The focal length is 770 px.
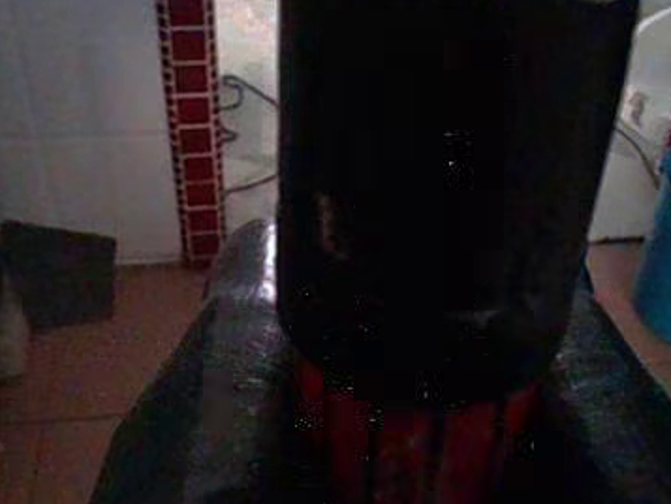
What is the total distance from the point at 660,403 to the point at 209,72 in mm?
1022

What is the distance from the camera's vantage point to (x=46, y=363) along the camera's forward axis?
1.084 m

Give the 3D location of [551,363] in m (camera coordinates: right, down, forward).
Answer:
(0.018, 0.009, 0.064)

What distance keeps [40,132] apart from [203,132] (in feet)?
0.750

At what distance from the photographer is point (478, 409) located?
0.061 m

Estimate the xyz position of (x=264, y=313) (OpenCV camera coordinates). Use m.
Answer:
(-0.006, 0.005, 0.070)

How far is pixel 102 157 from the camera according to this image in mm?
1106

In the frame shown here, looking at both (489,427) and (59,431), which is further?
(59,431)

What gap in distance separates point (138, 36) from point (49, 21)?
11.2 cm

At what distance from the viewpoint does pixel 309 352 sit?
62 millimetres

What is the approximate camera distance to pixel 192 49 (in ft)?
3.305

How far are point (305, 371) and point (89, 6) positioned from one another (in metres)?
1.004

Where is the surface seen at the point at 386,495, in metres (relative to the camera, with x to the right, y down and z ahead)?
(0.004, 0.021, 0.067)

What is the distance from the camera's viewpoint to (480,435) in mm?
63

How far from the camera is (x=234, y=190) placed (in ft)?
4.621

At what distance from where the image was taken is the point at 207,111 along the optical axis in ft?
3.502

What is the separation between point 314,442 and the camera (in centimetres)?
6.7

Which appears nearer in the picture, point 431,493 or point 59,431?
point 431,493

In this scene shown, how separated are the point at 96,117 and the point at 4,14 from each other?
180mm

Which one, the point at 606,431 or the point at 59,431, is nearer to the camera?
the point at 606,431
